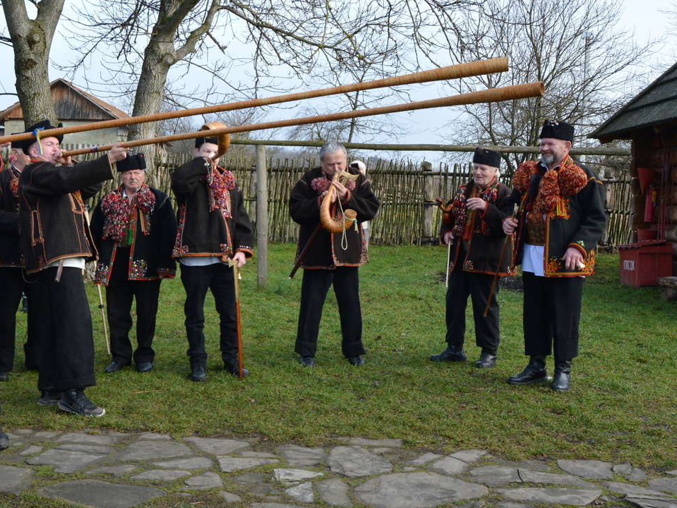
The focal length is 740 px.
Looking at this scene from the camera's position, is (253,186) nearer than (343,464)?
No

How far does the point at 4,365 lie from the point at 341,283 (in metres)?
2.65

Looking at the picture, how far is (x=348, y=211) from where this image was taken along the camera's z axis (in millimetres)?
5986

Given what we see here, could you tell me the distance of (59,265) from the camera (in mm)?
4718

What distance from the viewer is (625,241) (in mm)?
14803

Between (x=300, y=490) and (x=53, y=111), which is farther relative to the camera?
(x=53, y=111)

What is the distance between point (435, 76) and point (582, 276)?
2.57 meters

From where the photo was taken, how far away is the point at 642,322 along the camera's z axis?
8149 mm

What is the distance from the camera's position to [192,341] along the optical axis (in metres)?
5.65

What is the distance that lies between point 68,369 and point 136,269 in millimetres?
1260

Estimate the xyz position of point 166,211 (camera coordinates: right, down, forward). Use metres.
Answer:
(-1.38, -0.34, 5.95)

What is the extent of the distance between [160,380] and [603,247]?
11.5 metres

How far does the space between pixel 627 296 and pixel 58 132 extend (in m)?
8.02

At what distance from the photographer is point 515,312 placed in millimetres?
8602

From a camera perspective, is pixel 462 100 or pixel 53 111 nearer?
pixel 462 100

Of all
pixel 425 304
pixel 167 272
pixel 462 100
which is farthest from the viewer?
pixel 425 304

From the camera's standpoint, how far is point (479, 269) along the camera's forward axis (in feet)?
19.7

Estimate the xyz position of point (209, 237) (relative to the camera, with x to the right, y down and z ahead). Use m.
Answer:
(-0.97, -0.13, 5.62)

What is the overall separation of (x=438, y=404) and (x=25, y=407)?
2701mm

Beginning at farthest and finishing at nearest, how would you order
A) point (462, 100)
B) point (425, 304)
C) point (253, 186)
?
1. point (253, 186)
2. point (425, 304)
3. point (462, 100)

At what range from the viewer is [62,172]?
4.51 meters

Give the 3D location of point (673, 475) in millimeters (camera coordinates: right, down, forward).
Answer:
(1683, 1113, 3749)

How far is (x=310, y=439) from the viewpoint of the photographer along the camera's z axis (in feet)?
14.1
